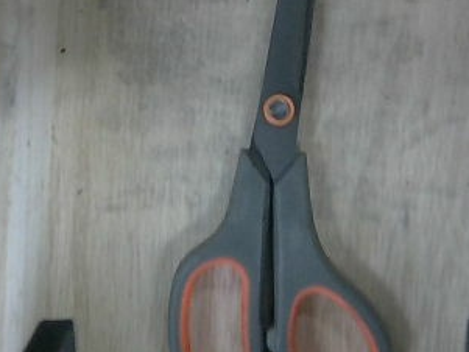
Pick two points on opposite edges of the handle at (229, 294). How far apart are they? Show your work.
Actual size ≈ 3.3 cm
Endpoints: (169, 296), (263, 294)
Apparent size = √((263 − 169)² + (296 − 294)²) = 94 px
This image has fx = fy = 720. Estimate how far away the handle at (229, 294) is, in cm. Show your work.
Distance from the camera = focal length × actual size ÷ apparent size = 720 × 3.3 ÷ 94 = 25.3 cm
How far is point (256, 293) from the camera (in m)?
0.240
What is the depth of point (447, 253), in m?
0.243
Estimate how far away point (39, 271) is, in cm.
25.0
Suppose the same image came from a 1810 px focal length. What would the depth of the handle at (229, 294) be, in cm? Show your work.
Distance from the camera = focal length × actual size ÷ apparent size = 1810 × 3.3 ÷ 94 = 63.5 cm
